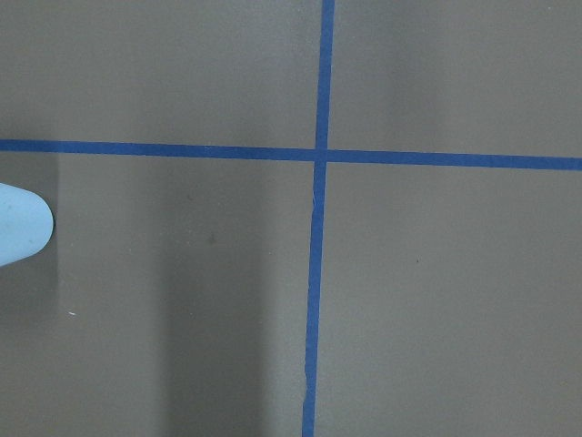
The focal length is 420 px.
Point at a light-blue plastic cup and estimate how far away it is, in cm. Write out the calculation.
Location: (27, 223)
Edge pixels: (26, 190), (26, 257)
Span in the image = 257 - 190 = 67 px
Real span ~ 5.3 cm
Depth = focal length * real span / span in the image = 420 * 5.3 / 67 = 33.2 cm
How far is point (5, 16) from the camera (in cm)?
35.8
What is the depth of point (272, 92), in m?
0.348
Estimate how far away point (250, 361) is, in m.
0.356
